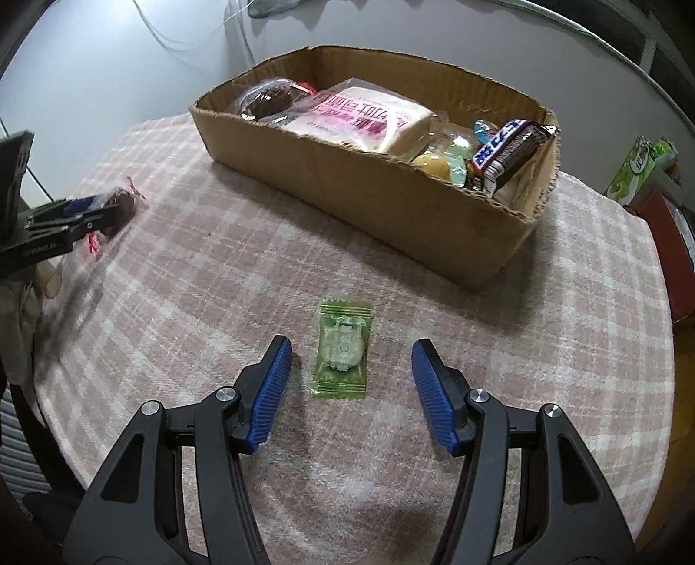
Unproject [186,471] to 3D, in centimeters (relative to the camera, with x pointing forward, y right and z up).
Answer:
(9.2, -8.5, -10.3)

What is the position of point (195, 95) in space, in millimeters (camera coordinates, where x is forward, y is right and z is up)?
(467, -376, 439)

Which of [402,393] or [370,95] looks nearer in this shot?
[402,393]

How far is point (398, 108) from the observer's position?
0.169 m

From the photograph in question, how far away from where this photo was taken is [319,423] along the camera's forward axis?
0.108m

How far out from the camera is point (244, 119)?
12.6cm

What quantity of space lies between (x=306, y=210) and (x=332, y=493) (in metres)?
0.165

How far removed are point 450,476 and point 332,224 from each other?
15.6 cm

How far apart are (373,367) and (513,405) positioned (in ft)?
0.250

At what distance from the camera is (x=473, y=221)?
96 mm

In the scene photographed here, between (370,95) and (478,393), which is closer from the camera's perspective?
(478,393)

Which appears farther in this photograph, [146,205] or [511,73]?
[511,73]

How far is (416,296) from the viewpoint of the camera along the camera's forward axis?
0.139 metres

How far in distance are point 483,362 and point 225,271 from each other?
15.5 cm

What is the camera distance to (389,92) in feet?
0.589

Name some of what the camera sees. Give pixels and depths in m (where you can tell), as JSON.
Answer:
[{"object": "chocolate bar", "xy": [508, 152], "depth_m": 0.132}, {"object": "cardboard box", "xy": [382, 191], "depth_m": 0.115}, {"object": "pink-printed bread packet", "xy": [361, 117], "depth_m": 0.162}, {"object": "green carton", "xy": [643, 165]}, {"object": "small green candy", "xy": [342, 352], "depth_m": 0.123}]

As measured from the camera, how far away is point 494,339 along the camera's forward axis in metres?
0.123

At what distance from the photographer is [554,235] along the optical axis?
153 mm
